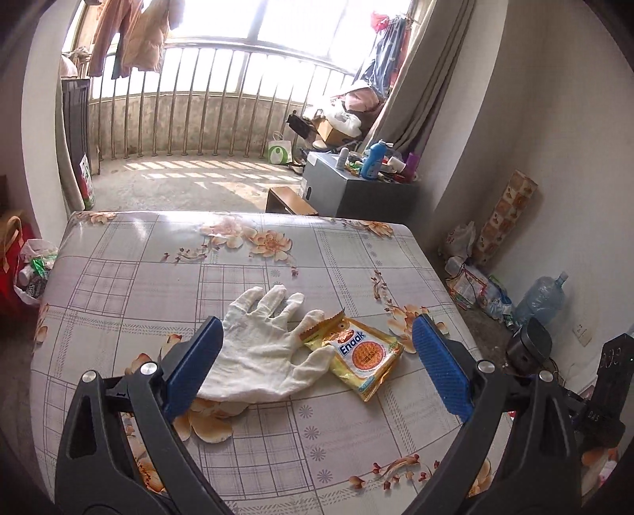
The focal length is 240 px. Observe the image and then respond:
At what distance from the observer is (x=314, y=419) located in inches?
7.94

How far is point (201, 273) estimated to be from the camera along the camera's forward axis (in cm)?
31.1

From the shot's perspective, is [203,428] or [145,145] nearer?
[203,428]

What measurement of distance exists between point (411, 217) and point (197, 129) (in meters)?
1.897

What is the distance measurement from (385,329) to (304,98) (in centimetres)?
221.3

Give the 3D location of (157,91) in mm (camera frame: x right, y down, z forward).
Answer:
(-1349, -1332, 1362)

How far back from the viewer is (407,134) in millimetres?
1329

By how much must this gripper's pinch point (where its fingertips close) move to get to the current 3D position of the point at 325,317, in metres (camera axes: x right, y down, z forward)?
(0.009, 0.053, 0.181)

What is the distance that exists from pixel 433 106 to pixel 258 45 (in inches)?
59.27

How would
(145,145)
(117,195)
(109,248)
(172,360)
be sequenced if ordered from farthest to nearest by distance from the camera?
1. (145,145)
2. (117,195)
3. (109,248)
4. (172,360)

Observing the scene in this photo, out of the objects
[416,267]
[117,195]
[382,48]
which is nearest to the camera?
[416,267]

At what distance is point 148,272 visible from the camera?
281 mm

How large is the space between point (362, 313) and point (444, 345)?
25.7 centimetres

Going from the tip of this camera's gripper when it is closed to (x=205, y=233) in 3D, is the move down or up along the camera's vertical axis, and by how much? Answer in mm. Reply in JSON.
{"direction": "up", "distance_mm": 64}

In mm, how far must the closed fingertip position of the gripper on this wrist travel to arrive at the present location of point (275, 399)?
135

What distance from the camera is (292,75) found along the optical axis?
5.683 feet

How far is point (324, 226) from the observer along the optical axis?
481mm

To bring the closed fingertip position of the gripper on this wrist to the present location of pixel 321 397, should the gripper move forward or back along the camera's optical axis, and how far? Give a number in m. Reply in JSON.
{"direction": "forward", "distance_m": 0.094}

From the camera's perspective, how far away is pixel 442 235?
1.471 meters

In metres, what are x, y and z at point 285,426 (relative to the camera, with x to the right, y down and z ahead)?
(-0.032, 0.169, 0.189)

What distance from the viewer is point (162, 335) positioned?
22.2 centimetres

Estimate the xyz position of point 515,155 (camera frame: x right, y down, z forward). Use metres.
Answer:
(1.396, -0.676, 1.202)

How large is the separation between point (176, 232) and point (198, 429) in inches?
11.99

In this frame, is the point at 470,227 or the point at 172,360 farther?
the point at 470,227

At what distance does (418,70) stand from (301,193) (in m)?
1.023

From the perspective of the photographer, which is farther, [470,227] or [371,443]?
[470,227]

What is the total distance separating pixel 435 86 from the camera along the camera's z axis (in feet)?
3.606
